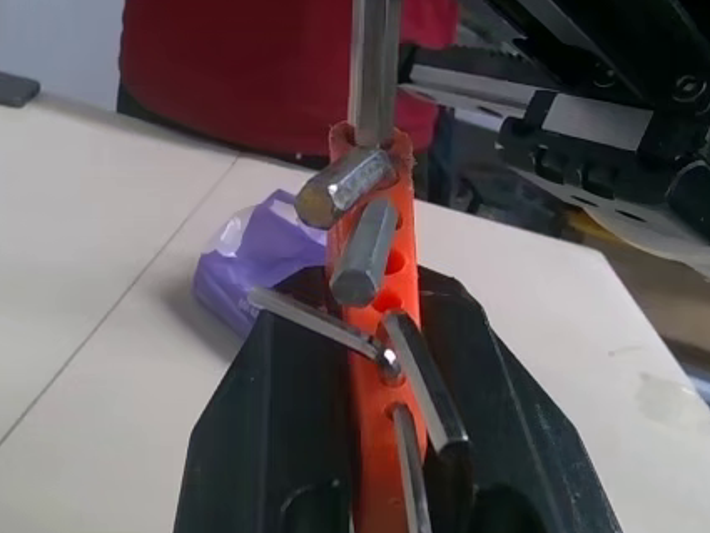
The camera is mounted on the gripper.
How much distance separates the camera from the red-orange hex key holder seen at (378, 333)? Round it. 7 centimeters
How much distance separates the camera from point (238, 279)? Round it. 36 centimeters
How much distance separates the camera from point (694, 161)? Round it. 10 centimeters
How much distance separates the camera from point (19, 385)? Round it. 28 centimeters
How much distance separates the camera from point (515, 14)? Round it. 9 centimeters
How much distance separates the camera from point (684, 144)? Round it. 10 centimeters
